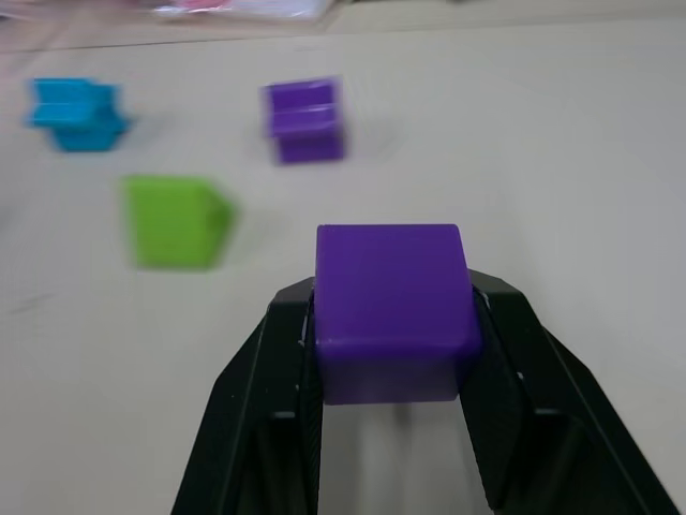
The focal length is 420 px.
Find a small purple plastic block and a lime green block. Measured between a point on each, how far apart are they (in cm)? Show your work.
Small purple plastic block: at (399, 338), depth ≈ 7.0 cm
Lime green block: at (179, 219), depth ≈ 14.0 cm
Difference across the image ≈ 6.8 cm
Depth difference = 14.0 − 7.0 = 7.0 cm
Total distance = √(difference across the image² + depth difference²) = √(6.8² + 7.0²) = 9.8 cm
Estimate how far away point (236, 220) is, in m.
0.158
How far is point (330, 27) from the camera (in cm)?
30.4
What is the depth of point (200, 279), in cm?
13.8
